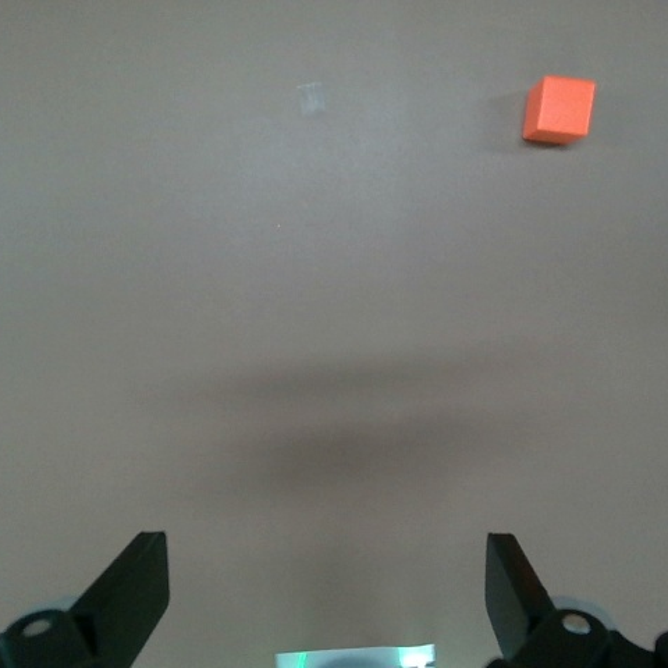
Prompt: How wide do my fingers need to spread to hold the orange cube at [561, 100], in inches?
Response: Something like 2.3in.

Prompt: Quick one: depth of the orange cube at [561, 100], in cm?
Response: I'd say 50.9cm.

